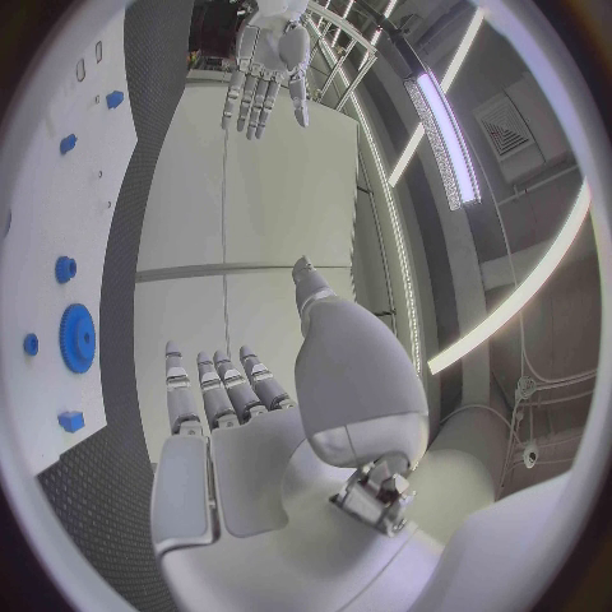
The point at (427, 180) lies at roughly 152 cm from the camera.
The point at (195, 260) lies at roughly 65 cm from the camera.
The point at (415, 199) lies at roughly 172 cm from the camera.
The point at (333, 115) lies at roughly 95 cm from the camera.
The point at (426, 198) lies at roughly 158 cm from the camera.
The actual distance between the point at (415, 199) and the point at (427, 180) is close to 26 cm.
